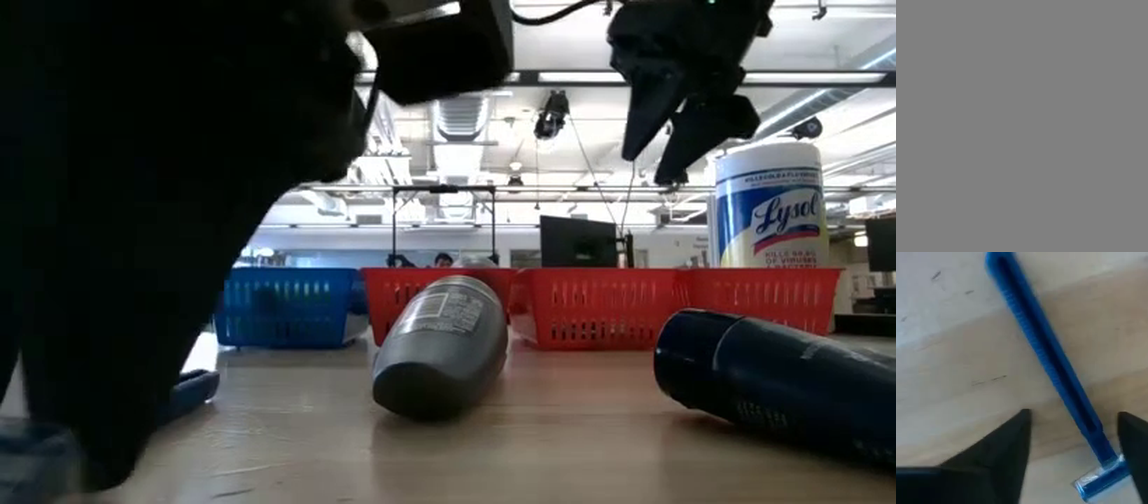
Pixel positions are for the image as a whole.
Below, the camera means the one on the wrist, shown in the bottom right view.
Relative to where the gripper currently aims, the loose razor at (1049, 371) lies 1.2 cm to the left and 2.6 cm up.
